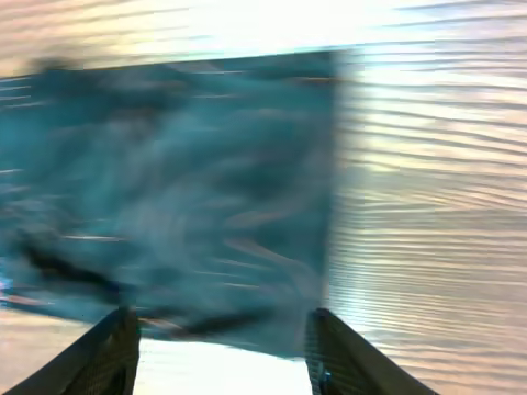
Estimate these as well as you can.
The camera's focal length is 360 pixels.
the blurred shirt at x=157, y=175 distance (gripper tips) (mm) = 152
